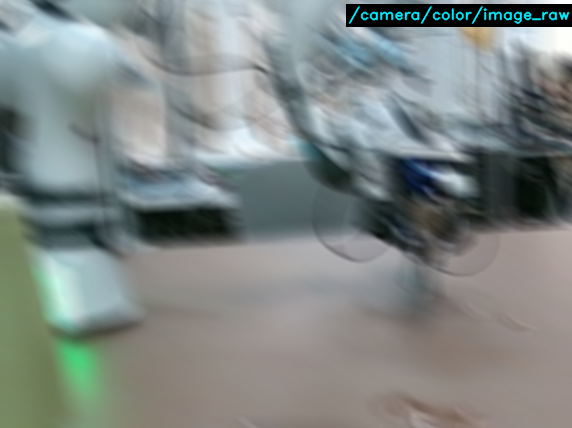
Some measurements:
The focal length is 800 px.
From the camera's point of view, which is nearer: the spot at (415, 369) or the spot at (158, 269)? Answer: the spot at (415, 369)
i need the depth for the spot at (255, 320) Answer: 1079mm
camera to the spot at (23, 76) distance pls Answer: 1017mm
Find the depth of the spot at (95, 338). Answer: 1048mm
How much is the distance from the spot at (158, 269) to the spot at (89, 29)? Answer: 574mm
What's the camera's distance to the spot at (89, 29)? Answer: 1035mm
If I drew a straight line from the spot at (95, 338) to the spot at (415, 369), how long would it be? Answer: 442mm
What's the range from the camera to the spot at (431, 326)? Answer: 986mm
